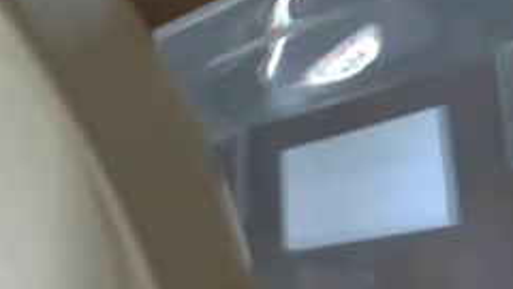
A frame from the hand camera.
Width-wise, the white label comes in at 2.7 inches.
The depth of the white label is 17.4 inches.
